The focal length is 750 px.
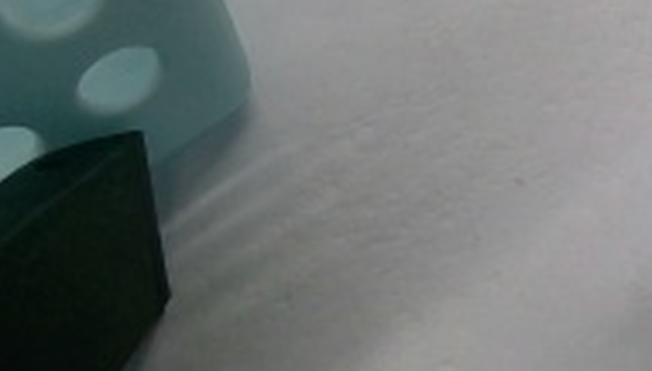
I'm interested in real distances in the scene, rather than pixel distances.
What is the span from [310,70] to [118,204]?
0.127ft

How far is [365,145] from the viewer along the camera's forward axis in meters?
0.102

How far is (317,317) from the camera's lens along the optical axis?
0.094 m

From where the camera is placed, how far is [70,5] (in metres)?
0.073

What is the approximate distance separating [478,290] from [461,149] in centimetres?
2.0

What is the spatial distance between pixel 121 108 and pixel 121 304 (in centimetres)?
2.2

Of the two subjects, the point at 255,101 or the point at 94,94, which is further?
the point at 255,101

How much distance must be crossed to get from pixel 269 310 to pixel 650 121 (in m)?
0.057

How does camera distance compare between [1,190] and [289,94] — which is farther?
[289,94]

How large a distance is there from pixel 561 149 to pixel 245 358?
0.049 meters

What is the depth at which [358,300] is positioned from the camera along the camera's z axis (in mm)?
93

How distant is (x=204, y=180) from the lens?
0.104 m

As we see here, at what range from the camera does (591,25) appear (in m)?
0.104

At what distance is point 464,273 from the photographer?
3.64 inches

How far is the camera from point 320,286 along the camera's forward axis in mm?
95

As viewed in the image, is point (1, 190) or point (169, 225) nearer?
point (1, 190)

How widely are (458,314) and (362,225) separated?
0.017 meters

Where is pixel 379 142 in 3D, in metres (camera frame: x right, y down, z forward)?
(0.008, -0.006, 0.102)

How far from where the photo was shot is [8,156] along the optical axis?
8.0 centimetres

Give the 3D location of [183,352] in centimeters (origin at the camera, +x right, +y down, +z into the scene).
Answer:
(-1.7, 2.0, 9.5)

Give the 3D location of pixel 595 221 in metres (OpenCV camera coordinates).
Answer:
(0.035, 0.005, 0.092)
